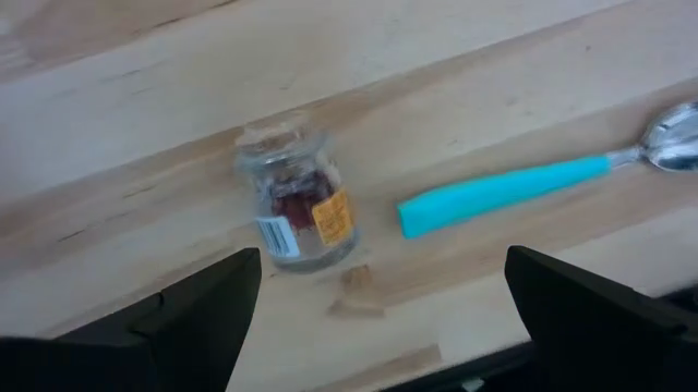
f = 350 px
Input: How far should the hand move laterally to line up with the teal-handled spoon at x=502, y=194 in millimeters? Roughly is fine. Format: JSON Count right as positive.
Output: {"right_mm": 63}
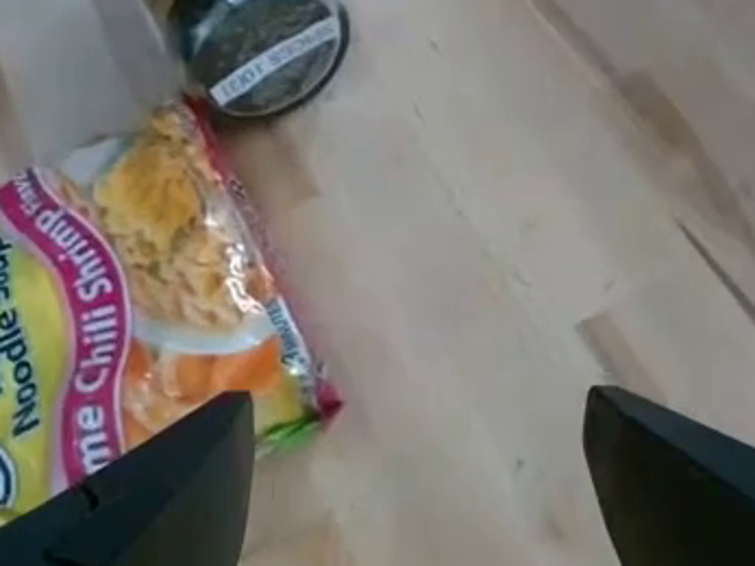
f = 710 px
Input: How far should the hand move laterally to line up with the packet at x=120, y=334 in millimeters? Roughly is fine. Format: JSON Use signs: + is right.
Output: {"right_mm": -76}
